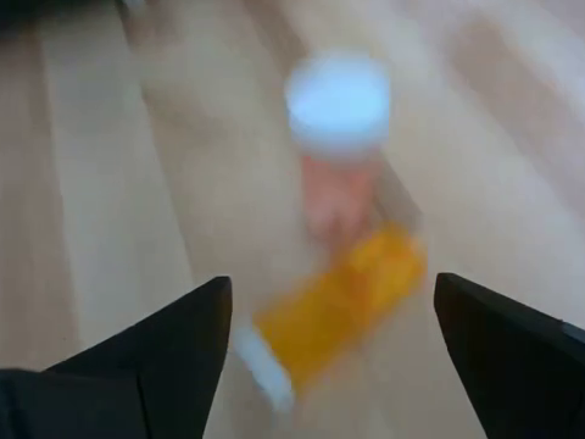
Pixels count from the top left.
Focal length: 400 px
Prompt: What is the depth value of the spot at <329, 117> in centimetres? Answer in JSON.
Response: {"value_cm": 9.6}

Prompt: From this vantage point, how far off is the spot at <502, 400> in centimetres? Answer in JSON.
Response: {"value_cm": 7.5}

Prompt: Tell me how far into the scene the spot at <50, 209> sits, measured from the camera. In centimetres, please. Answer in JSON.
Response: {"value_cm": 16.5}

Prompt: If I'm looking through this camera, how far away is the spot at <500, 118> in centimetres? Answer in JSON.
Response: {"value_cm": 16.8}

